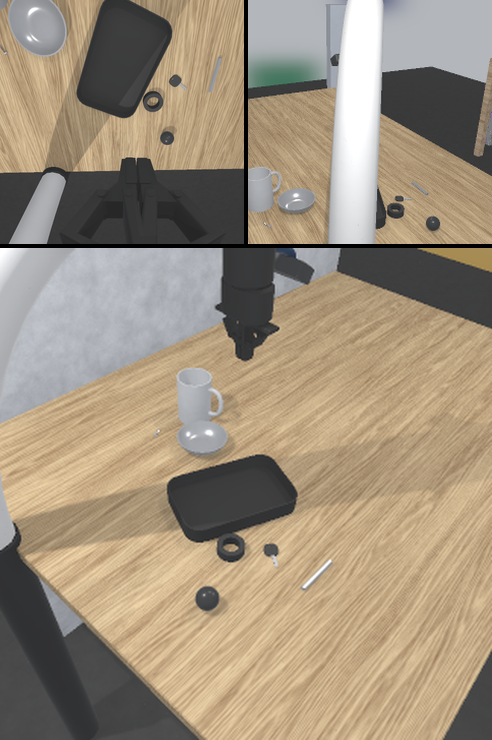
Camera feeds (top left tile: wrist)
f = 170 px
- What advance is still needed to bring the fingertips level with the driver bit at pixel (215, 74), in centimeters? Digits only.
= 32.3
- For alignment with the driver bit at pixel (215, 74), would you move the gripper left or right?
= right
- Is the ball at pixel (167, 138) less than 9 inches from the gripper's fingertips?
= No
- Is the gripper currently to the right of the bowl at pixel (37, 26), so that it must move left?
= Yes
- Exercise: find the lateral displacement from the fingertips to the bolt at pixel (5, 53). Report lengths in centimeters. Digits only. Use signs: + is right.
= -27.4
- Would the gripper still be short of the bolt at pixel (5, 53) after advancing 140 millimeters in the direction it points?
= Yes
